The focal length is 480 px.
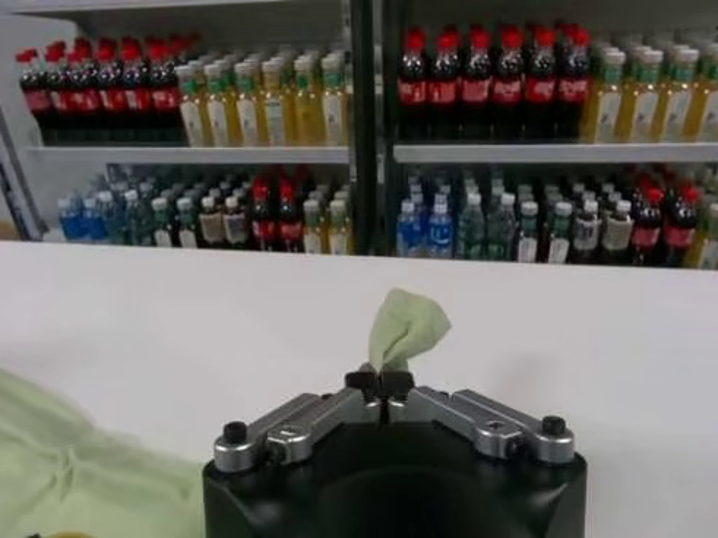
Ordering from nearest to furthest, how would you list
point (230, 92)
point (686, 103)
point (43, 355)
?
point (43, 355), point (686, 103), point (230, 92)

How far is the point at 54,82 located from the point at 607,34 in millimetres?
1454

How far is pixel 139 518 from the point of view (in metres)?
0.26

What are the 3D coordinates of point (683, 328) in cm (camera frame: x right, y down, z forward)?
(26.1, 4.7, 37.7)

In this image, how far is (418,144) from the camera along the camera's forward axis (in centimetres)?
113.2

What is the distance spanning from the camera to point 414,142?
1140 millimetres

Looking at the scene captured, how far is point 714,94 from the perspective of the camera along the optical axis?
3.288 ft

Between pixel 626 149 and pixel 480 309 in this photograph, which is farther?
pixel 626 149

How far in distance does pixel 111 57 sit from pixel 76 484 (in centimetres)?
122.6

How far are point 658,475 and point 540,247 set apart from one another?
1.01m

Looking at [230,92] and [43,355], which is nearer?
[43,355]

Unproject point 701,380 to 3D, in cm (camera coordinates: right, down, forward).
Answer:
(23.9, 7.8, 32.8)

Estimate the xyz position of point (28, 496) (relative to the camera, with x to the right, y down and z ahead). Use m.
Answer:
(-0.190, 0.131, 0.275)

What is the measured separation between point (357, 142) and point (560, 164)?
63.0 cm

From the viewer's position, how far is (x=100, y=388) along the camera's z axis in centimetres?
35.2

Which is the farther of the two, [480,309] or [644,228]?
[644,228]

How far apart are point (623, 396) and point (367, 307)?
20.6 centimetres

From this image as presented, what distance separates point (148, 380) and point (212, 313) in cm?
8.7

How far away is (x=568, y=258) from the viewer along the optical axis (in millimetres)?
1220

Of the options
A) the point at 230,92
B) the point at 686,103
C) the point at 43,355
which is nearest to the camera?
the point at 43,355

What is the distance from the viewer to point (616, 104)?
41.31 inches

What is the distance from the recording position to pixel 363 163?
42.97 inches

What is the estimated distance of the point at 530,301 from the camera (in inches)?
16.35
